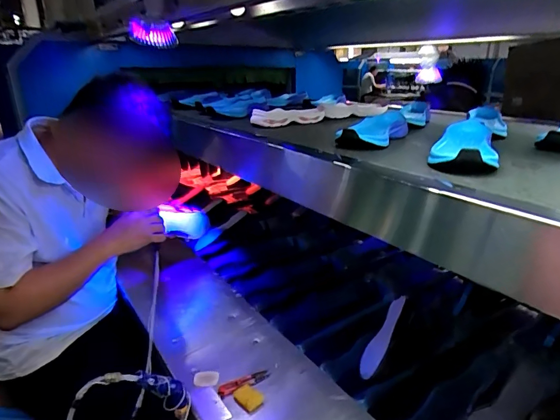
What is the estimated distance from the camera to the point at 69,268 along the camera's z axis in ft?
2.715

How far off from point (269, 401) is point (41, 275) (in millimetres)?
528

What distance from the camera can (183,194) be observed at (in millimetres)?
1851

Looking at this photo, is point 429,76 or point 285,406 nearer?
point 285,406

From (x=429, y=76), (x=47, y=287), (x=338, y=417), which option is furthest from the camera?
(x=429, y=76)

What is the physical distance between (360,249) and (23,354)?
99.5 centimetres

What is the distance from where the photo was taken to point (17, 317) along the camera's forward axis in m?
0.808

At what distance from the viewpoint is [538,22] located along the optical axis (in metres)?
1.338

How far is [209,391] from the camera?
28.32 inches

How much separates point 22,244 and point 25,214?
0.071m

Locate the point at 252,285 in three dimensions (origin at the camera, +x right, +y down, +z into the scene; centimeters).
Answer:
(-8.3, 22.8, 116.9)

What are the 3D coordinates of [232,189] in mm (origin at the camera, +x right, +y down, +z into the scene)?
(-241, -105, 1990)

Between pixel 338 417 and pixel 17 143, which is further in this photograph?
pixel 17 143

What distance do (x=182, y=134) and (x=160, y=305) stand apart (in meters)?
0.438

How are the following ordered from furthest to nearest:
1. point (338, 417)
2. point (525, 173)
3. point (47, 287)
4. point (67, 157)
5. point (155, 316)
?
point (67, 157) > point (155, 316) > point (47, 287) > point (338, 417) > point (525, 173)

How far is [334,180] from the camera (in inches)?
24.97

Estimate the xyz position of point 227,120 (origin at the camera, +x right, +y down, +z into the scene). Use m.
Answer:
(-0.151, -0.257, 1.121)

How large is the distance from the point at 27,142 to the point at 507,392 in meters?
1.099

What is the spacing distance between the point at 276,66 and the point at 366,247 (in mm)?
1066

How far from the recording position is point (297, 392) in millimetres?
712

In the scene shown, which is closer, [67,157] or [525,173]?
[525,173]

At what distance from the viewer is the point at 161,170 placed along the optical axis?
1235 mm

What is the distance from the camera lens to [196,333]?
2.950 ft
